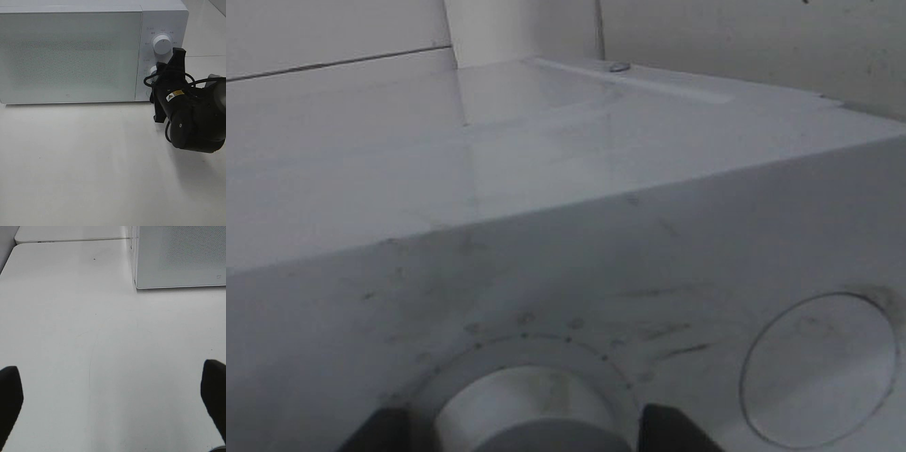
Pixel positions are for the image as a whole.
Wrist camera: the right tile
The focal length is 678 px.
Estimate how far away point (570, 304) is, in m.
0.123
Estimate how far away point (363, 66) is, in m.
0.857
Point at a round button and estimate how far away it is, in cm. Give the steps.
Position in the image: (817, 374)
Opposite edges: (753, 428), (883, 313)
Size in the image = √((883 − 753)² + (428 − 313)²) = 174 px
Physical size ≈ 3.5 cm
Distance = focal length × physical size ÷ size in the image = 678 × 3.5 ÷ 174 = 13.6 cm
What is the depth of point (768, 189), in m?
0.125
